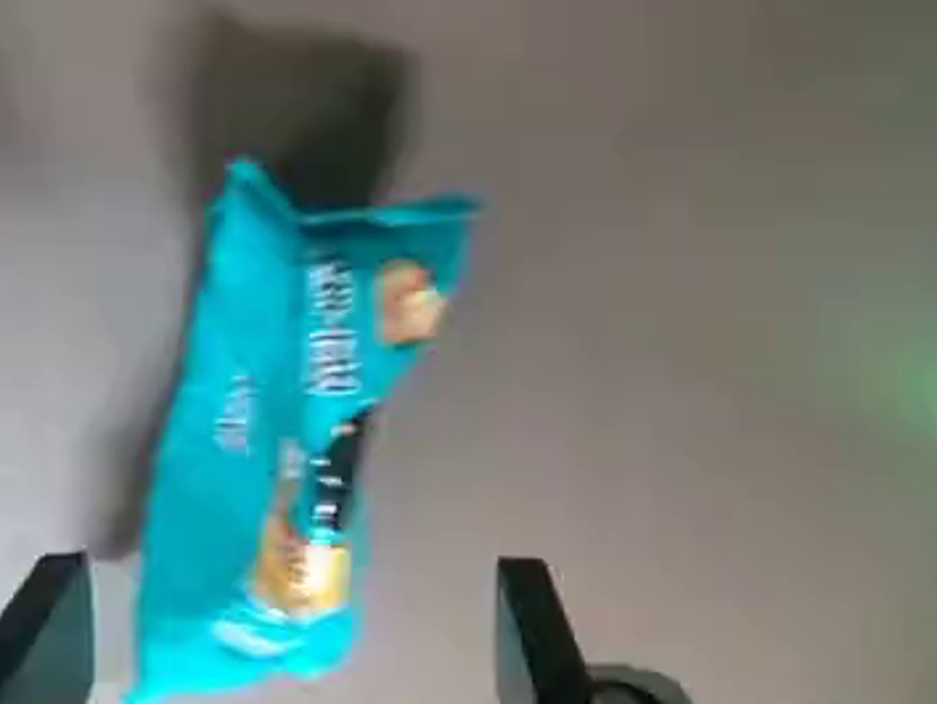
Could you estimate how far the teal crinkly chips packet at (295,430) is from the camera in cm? 19
